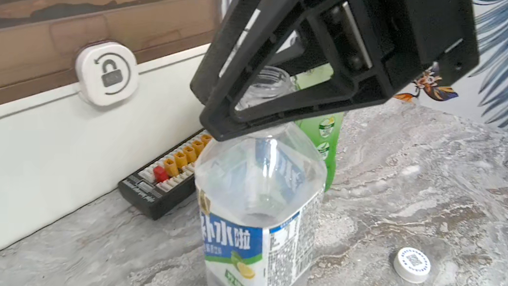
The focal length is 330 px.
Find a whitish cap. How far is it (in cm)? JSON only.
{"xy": [413, 265], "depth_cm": 30.7}
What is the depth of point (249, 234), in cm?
17.1
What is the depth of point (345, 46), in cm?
13.8
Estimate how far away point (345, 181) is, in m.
0.41
